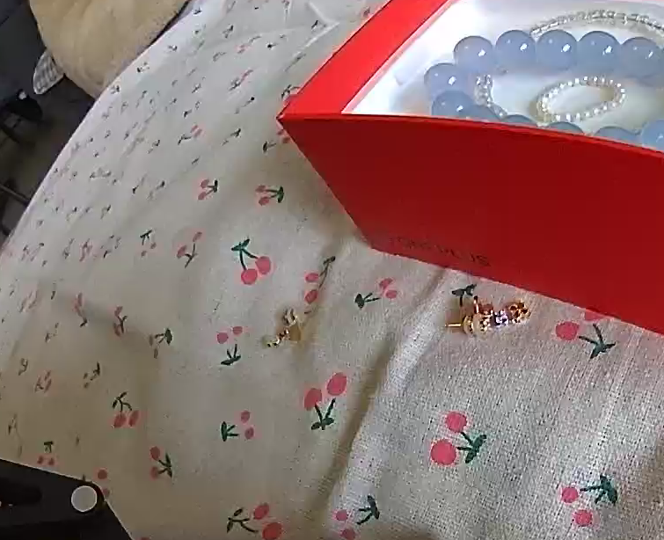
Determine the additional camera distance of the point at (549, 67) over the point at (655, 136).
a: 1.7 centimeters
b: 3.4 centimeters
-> b
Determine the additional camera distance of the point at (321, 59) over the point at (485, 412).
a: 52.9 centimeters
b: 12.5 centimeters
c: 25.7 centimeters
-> b
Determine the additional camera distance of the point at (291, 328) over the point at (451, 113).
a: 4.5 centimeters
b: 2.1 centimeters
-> a
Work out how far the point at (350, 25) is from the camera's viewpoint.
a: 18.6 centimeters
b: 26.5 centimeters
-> b
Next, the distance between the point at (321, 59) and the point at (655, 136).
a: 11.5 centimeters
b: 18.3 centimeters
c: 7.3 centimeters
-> b
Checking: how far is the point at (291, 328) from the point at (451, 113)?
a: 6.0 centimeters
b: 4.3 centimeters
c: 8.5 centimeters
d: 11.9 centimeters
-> c
